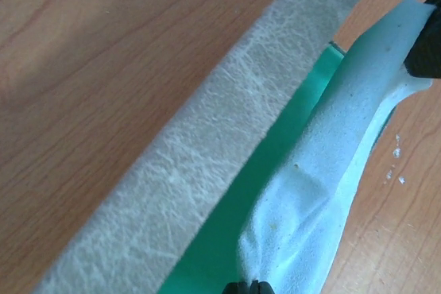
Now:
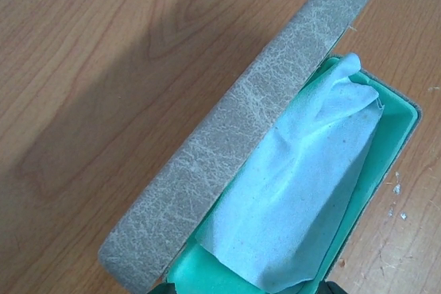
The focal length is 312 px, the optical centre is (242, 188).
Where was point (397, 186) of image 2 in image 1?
[397, 149]
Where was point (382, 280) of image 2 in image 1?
[377, 243]
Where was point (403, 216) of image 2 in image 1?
[401, 180]
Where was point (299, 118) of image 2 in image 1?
hidden
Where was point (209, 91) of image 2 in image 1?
[208, 23]
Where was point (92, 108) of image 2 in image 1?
[75, 19]
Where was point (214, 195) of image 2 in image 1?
moved
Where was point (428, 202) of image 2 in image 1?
[427, 169]
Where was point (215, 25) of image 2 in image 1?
out of view
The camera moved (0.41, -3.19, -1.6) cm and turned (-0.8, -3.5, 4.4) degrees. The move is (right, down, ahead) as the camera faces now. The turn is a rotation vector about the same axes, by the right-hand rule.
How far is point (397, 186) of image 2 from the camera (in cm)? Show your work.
Same point in image 1: (397, 149)
Lens distortion: small
Without the rotation = (397, 149) rotated by (0.8, 3.5, -4.4) degrees = (418, 130)
Parallax in y = 130 − 186 = -56 px
Pixels from centre = 130 − 188 = -58 px
Depth = (focal length × move down − pixels from centre × move ahead) ÷ parallax = (312 × (-3.19) − (-58) × (-1.6)) ÷ (-56) = (-995.28 − 92.8) ÷ (-56) = -1088.08 ÷ (-56) = 19.4 cm
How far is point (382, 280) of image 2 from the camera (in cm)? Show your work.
Same point in image 1: (377, 243)
Lens distortion: small
Without the rotation = (377, 243) rotated by (0.8, 3.5, -4.4) degrees = (404, 229)
Parallax in y = 229 − 280 = -51 px
Pixels from centre = 229 − 188 = 41 px
Depth = (focal length × move down − pixels from centre × move ahead) ÷ parallax = (312 × (-3.19) − 41 × (-1.6)) ÷ (-51) = (-995.28 − (-65.6)) ÷ (-51) = -929.68 ÷ (-51) = 18.2 cm
